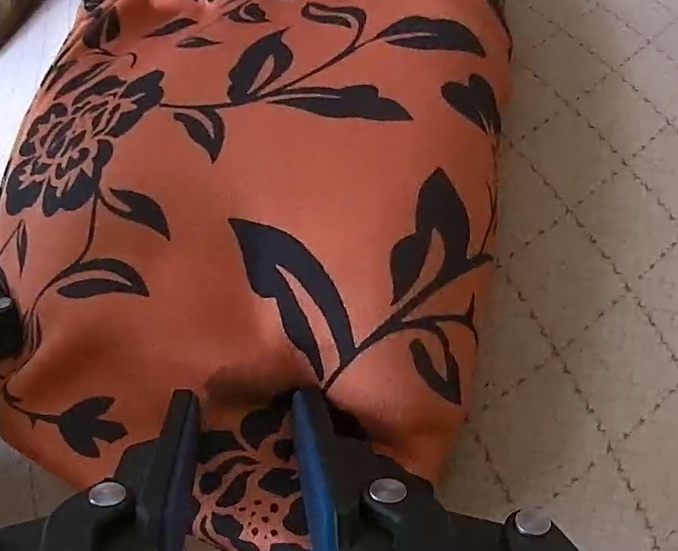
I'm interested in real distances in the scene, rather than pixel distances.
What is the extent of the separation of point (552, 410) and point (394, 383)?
0.196 feet

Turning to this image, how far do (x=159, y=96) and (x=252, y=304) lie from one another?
8.5 centimetres

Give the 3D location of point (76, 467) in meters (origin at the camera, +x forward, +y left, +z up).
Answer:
(0.114, 0.073, -0.056)

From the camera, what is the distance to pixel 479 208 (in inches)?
4.79

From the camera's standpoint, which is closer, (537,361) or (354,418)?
(354,418)

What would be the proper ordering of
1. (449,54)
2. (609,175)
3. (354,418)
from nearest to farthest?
(354,418) → (449,54) → (609,175)

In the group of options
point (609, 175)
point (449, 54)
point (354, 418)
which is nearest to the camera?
point (354, 418)

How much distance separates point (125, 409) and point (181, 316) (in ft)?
0.10

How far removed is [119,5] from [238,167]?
0.15m

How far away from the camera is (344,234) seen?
0.11 meters

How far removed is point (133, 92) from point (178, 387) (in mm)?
110

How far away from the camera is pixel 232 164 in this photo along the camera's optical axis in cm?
12.6

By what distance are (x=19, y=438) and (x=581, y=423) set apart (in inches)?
6.83

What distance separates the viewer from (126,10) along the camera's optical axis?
0.644 ft

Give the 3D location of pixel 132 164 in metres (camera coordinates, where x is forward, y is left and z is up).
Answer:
(0.136, 0.063, 0.035)

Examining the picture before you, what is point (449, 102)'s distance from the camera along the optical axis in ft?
0.41

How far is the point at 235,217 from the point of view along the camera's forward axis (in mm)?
122

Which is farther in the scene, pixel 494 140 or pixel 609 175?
pixel 609 175

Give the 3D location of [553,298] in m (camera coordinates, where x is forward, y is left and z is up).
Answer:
(0.144, -0.070, -0.007)

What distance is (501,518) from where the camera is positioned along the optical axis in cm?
12.0

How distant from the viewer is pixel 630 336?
0.13 m

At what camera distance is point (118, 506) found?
6.6 cm

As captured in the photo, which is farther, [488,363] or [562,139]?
[562,139]
